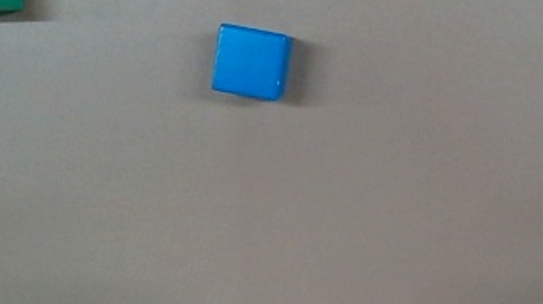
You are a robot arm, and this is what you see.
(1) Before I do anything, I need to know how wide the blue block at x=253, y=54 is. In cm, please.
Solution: About 5.1 cm
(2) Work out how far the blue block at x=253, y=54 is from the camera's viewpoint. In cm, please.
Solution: About 47.3 cm
